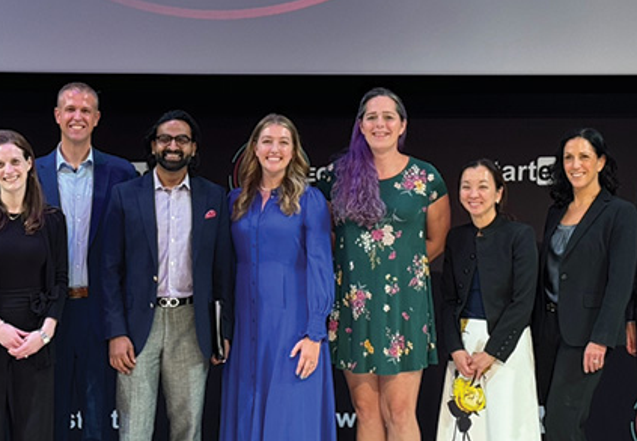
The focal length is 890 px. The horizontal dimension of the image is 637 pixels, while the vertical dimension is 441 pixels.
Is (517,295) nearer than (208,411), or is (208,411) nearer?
(517,295)

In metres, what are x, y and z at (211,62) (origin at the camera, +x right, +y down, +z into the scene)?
(-0.50, -0.74, 4.10)

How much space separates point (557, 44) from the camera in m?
4.11

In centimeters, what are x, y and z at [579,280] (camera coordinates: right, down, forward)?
(98, 23, 341)

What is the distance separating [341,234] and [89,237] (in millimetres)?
1017

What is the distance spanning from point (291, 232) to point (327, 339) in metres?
0.43

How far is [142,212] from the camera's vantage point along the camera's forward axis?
3.29 m

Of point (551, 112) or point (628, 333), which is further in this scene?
point (551, 112)

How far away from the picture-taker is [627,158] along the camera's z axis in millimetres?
4549

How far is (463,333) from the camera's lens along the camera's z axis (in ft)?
11.5

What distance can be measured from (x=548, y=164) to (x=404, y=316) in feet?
5.14

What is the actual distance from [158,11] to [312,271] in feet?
5.26

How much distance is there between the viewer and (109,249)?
329 cm

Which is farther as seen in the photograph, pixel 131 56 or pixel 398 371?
pixel 131 56

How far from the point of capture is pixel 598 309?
3.42 meters

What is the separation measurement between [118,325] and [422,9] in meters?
2.01

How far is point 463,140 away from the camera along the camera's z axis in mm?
4573

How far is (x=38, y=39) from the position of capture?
407 cm

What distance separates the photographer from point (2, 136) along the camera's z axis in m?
3.16

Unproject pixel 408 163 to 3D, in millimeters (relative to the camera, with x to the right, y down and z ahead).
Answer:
(352, -224, 3505)

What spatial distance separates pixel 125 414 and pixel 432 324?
4.10 ft
